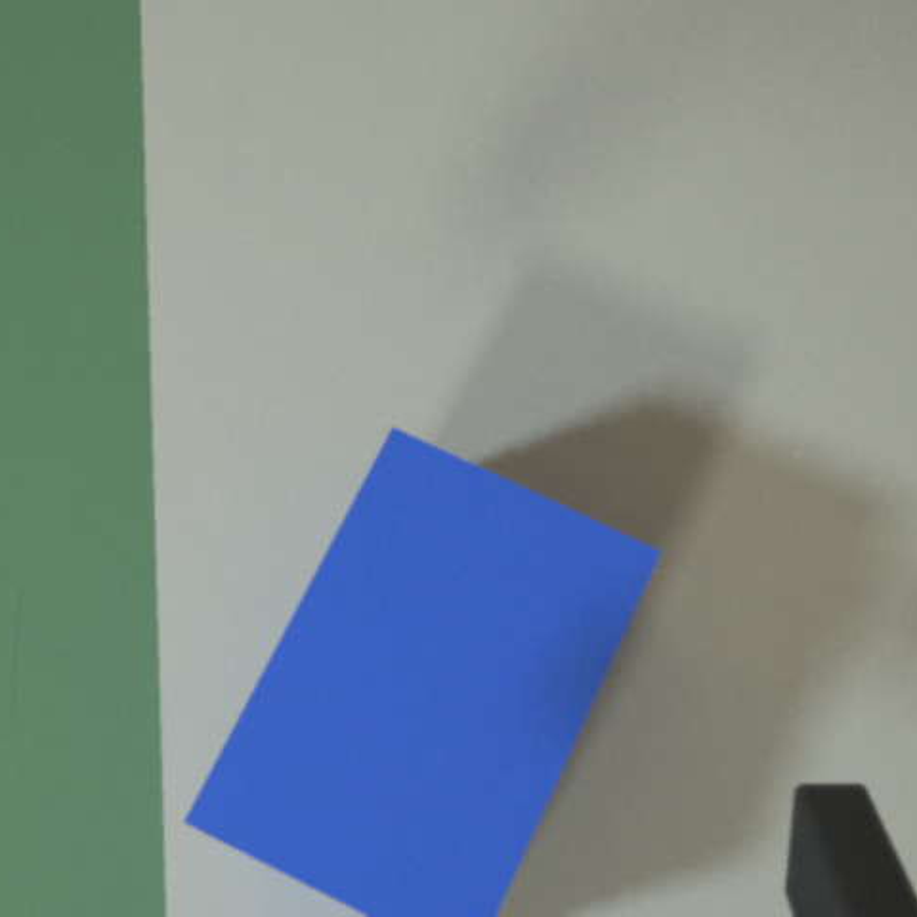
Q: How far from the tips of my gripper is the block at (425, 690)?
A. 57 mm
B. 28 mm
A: A
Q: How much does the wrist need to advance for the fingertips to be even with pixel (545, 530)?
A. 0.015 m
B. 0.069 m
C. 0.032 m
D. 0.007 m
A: B
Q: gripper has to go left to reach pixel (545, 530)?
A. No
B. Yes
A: A
